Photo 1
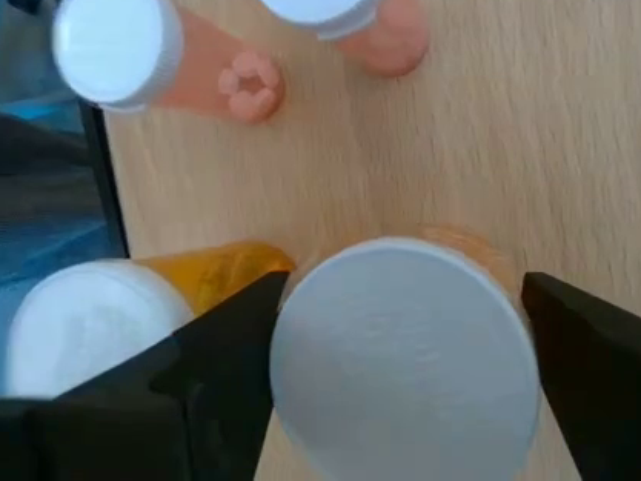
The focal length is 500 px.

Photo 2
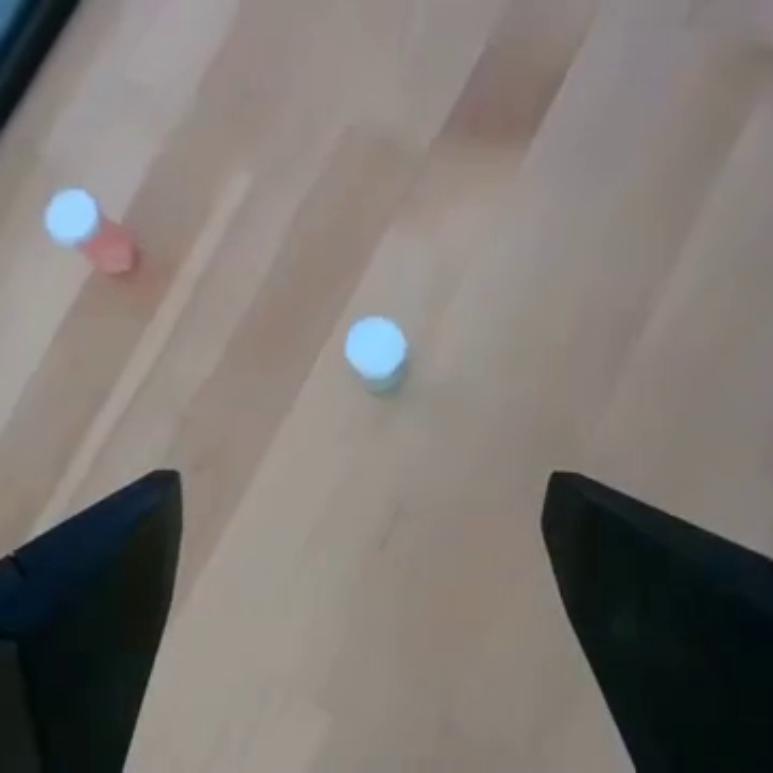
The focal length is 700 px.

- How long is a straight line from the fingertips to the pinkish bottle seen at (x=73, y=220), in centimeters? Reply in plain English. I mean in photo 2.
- The Euclidean distance from the gripper fingertips to the pinkish bottle seen at (x=73, y=220) is 27.6 centimetres.
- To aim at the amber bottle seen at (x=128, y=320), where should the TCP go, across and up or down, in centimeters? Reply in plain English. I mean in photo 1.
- The in-plane displacement between the gripper axis and the amber bottle seen at (x=128, y=320) amounts to 5.8 centimetres left and 0.2 centimetres down.
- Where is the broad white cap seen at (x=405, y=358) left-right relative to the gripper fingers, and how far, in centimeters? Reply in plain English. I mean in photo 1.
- The horizontal offset in the image from the tool tip to the broad white cap seen at (x=405, y=358) is 0.4 centimetres left.
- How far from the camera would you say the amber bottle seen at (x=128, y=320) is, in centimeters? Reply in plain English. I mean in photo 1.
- Relative to the camera, the amber bottle seen at (x=128, y=320) sits at a depth of 10.0 centimetres.
